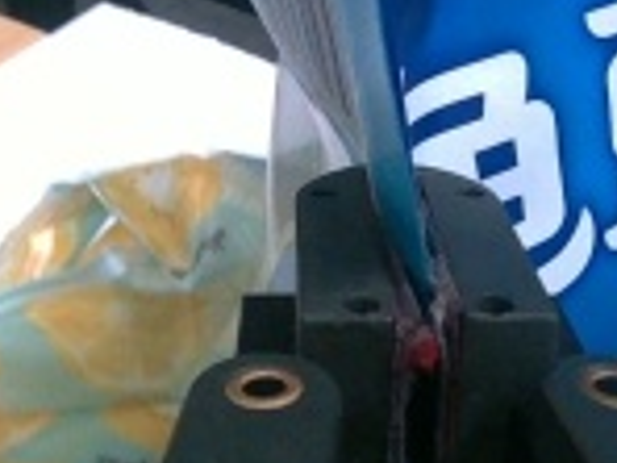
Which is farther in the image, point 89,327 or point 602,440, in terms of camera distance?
point 89,327

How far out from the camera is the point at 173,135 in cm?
37.9

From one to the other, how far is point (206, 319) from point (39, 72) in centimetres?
19.4

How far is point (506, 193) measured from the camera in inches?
4.64

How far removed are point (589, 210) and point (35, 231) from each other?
6.70 inches

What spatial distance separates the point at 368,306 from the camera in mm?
84

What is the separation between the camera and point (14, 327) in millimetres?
237

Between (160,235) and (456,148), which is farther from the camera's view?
(160,235)

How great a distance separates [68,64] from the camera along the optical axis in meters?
0.411

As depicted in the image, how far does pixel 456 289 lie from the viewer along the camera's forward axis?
0.265ft

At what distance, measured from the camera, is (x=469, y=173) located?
11.1 centimetres

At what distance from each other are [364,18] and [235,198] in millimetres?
190

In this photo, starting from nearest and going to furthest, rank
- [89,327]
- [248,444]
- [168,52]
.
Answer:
[248,444] → [89,327] → [168,52]

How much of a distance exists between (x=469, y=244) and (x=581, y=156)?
0.169 feet

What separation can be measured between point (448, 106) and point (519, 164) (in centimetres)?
1.7

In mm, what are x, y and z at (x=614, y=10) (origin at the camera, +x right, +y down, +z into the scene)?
(44, -32, 131)

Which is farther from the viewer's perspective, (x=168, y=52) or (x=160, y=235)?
(x=168, y=52)

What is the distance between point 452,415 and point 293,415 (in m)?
0.017

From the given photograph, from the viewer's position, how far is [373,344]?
80 millimetres

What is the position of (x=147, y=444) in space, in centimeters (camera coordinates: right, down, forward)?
(-4.3, 5.7, 24.2)

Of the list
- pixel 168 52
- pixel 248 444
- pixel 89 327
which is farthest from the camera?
pixel 168 52

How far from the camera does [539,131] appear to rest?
11.9 centimetres

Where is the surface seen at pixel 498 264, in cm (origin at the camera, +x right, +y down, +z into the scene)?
(1.8, 0.3, 8.5)
